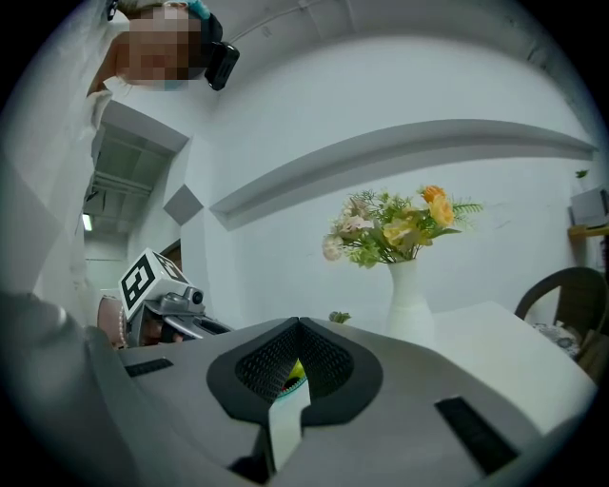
Relative to the camera, the surface at (186,240) sits at a depth of 855 mm.
Straight-line distance, the surface at (323,183) to the surface at (214,146): 885 mm.
Checking the surface at (323,183) against the surface at (214,146), the one with less depth is the surface at (323,183).
The distance from the camera to the surface at (242,231) is 881 mm.
The camera sees the surface at (399,243) at a depth of 211 mm.
